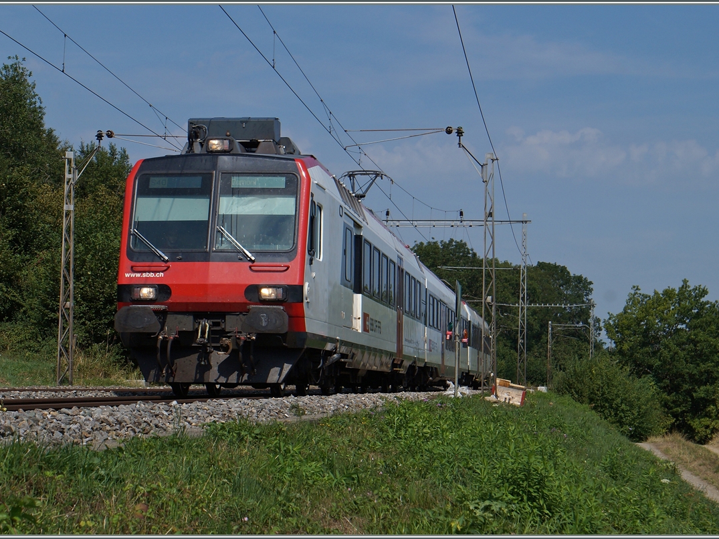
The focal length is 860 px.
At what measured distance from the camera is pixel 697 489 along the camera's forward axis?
1758cm

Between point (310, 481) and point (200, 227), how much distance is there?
645cm

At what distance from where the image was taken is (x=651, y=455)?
2536 cm

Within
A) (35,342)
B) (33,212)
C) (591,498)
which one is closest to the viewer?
(591,498)

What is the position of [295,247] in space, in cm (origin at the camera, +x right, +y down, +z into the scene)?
(-88, -30, 1169)

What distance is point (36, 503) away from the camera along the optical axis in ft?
15.1

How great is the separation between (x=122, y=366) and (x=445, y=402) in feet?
64.5

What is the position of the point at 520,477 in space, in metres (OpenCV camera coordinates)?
(1.23, 1.58, 6.52)

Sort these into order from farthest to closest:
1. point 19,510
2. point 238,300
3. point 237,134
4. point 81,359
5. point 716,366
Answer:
1. point 716,366
2. point 81,359
3. point 237,134
4. point 238,300
5. point 19,510

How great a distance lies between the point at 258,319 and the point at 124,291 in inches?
79.2

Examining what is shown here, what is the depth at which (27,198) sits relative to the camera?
42249 mm

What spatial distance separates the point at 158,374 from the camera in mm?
11807

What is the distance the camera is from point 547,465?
6.89 metres

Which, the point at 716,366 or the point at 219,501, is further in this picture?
the point at 716,366

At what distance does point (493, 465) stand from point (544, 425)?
7.16 meters

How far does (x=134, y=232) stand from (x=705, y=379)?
68.9 meters

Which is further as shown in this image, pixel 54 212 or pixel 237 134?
pixel 54 212

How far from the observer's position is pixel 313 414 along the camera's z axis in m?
10.2

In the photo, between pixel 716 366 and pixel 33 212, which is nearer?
pixel 33 212

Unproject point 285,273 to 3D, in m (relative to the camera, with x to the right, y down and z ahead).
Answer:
(-1.01, 0.05, 11.60)

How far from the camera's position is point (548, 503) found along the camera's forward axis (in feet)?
20.4

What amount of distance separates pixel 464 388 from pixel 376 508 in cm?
2102

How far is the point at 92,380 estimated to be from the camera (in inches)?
1003
